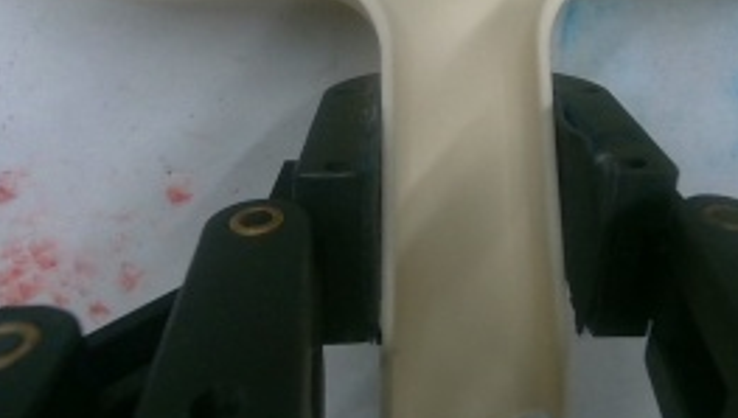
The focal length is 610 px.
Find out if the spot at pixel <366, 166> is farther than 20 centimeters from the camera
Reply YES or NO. NO.
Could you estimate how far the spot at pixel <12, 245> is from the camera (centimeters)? The camera is 12.3 centimeters from the spot at pixel <12, 245>.
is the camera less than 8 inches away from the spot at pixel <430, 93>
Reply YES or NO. YES.
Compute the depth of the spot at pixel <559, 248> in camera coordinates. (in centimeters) Around 8.2 centimeters.
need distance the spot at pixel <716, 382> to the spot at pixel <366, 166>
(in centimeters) Roughly 4.0 centimeters in a straight line.
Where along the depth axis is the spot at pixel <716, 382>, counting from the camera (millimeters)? It's about 55 millimeters away.
